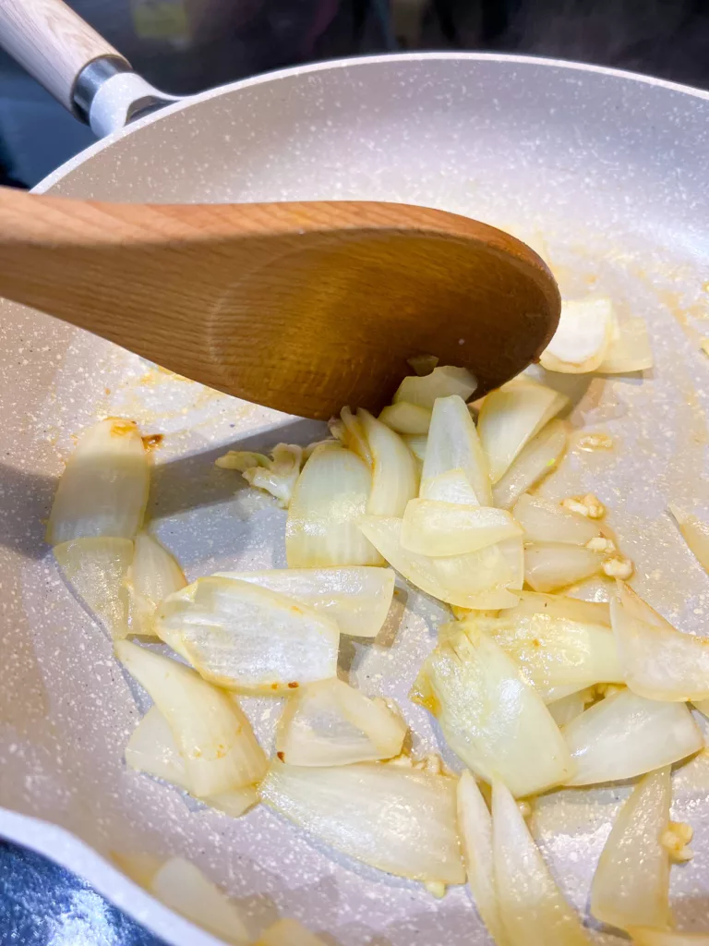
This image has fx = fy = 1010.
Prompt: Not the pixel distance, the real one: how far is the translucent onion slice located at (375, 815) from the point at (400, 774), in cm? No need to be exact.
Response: Straight line: 1 cm.

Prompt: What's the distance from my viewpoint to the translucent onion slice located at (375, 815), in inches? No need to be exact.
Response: Around 9 in.

